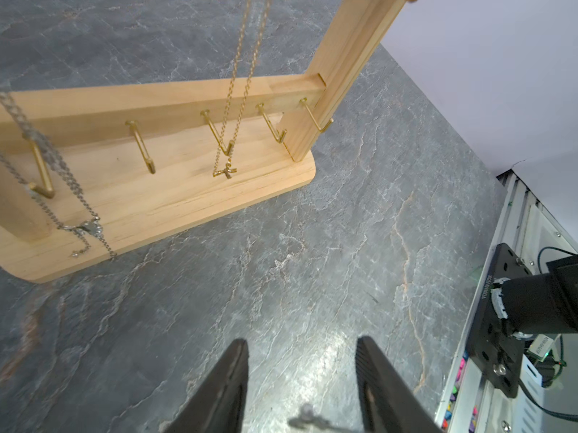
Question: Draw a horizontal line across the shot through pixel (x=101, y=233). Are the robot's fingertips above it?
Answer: No.

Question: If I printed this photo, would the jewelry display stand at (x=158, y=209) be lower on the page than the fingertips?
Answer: No.

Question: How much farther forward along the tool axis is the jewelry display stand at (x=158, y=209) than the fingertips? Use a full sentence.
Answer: In the gripper's forward direction, the gap from the tips to the jewelry display stand at (x=158, y=209) measures 11 cm.

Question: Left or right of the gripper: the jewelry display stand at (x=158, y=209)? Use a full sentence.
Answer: Relative to the end effector, the jewelry display stand at (x=158, y=209) falls on the left.

